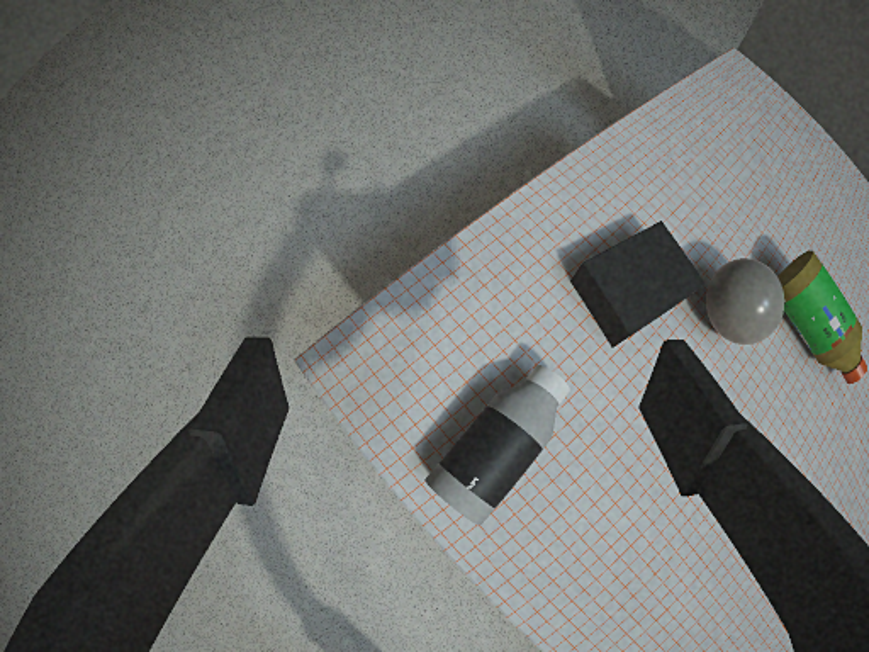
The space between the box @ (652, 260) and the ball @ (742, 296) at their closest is 0.007 metres.
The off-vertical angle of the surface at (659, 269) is 90 degrees.
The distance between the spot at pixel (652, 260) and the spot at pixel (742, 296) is 0.079 metres.
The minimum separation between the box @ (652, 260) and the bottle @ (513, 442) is 0.059 metres.
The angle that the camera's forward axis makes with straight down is 17 degrees.
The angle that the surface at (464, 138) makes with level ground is 0 degrees.
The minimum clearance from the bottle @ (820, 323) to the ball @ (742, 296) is 0.025 metres.
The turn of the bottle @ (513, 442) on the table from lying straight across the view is 50 degrees.
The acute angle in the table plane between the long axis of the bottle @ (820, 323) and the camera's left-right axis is 53 degrees.
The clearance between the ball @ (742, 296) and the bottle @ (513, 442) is 0.143 metres.
